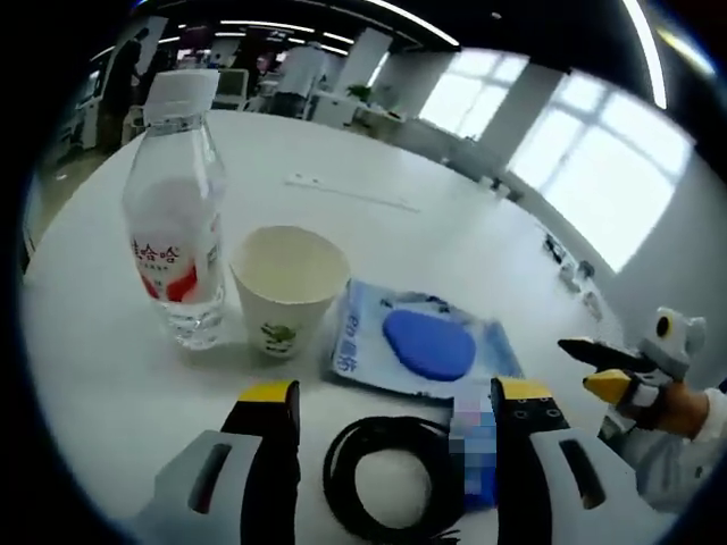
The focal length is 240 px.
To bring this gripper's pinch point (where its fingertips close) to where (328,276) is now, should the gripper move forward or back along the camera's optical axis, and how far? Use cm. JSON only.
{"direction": "forward", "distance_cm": 3.2}

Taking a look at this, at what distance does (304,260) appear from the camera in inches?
6.33

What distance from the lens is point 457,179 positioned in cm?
98.4

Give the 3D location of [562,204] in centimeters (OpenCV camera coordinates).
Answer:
(176.8, -75.1, 187.1)

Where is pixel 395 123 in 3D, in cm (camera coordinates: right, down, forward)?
(11.7, -210.9, 276.3)

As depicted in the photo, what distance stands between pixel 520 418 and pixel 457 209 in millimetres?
637

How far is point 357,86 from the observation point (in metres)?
2.578

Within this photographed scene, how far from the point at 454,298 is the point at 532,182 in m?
2.600

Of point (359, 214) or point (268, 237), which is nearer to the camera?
point (268, 237)

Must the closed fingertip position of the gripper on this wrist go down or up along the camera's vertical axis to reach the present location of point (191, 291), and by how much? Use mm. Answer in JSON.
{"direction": "up", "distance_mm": 44}

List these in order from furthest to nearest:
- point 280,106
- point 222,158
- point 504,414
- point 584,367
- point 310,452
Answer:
point 280,106 > point 584,367 > point 222,158 > point 310,452 > point 504,414

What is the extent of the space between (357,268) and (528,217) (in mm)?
1499

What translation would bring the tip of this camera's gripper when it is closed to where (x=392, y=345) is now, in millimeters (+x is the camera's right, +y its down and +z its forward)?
(7, 10, 89)

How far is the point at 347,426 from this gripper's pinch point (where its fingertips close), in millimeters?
68

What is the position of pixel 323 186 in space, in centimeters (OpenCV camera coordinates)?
(-11.2, -16.2, 39.0)

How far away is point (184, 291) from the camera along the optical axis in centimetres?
9.2

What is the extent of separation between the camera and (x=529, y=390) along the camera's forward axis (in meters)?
0.078

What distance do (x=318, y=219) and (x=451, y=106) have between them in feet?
13.065

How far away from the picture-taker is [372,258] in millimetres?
306

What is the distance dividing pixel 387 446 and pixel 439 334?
12.8 cm

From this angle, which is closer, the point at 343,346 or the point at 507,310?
the point at 343,346

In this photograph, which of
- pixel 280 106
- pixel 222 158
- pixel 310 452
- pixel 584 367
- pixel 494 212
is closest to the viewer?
pixel 310 452

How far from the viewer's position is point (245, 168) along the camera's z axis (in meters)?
0.335

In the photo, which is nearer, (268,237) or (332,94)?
(268,237)

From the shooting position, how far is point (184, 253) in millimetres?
81

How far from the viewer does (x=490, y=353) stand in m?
0.254

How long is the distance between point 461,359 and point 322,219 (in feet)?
0.826
